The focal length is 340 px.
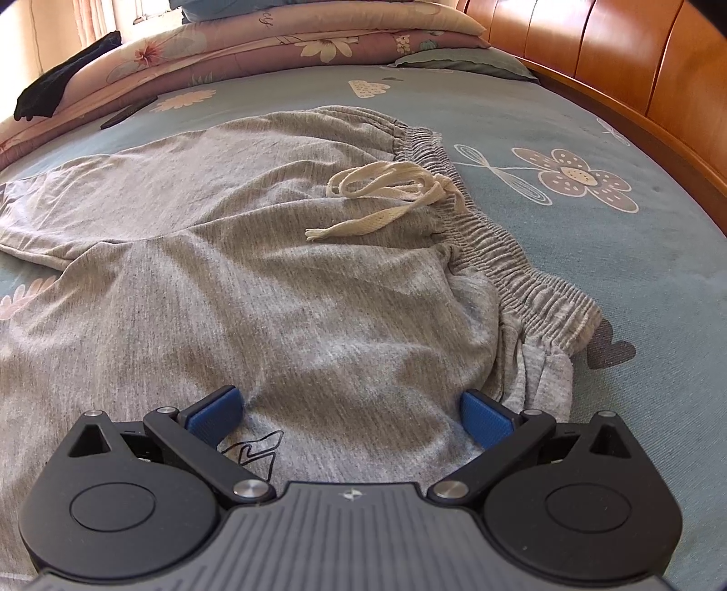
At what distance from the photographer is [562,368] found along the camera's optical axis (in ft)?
0.413

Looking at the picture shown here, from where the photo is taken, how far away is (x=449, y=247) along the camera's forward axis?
0.185m

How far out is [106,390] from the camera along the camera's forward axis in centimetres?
13.9

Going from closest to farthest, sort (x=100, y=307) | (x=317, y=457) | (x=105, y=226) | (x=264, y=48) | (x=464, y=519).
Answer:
(x=464, y=519) → (x=317, y=457) → (x=100, y=307) → (x=105, y=226) → (x=264, y=48)

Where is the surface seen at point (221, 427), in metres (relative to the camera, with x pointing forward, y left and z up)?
(0.106, 0.045, -0.039)

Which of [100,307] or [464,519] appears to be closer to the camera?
[464,519]

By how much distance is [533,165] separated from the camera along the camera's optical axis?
0.308 meters

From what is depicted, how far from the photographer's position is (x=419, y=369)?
14.5 cm

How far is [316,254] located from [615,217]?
0.946 ft

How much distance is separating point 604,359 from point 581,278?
0.212 feet

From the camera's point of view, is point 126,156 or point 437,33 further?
point 437,33

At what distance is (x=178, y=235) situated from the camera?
205 millimetres

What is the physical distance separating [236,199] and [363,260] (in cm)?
11.5

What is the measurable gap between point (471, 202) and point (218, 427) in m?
0.207

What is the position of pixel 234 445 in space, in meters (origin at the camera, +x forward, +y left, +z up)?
(0.127, 0.049, -0.055)

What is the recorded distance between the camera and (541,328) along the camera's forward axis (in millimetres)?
146

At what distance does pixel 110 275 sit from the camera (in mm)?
189

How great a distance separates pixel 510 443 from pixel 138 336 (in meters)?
0.181

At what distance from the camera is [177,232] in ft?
0.682

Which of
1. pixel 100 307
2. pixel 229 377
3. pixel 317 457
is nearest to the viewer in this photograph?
pixel 317 457

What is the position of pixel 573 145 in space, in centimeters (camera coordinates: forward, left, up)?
(36.4, -31.4, 23.9)

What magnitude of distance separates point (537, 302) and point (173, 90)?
96.5cm

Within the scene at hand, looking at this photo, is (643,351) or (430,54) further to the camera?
(430,54)
